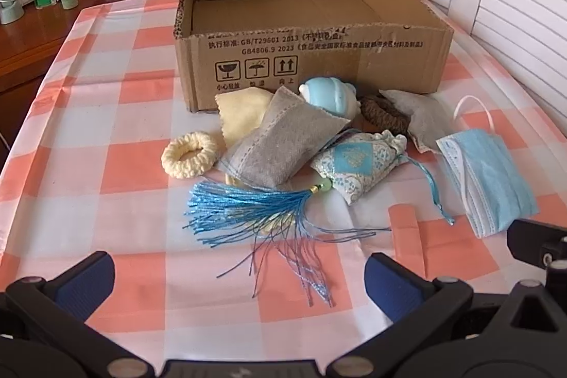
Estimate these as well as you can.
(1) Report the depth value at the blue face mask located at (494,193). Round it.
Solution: 9 inches
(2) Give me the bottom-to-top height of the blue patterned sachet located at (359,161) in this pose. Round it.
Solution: 1 inch
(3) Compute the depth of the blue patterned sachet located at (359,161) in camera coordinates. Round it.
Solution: 10 inches
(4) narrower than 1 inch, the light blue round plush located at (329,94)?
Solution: Nope
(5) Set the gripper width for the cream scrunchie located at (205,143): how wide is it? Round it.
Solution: 2 inches
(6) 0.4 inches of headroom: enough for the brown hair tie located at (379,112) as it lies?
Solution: Nope
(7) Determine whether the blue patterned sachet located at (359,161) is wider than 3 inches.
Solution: Nope
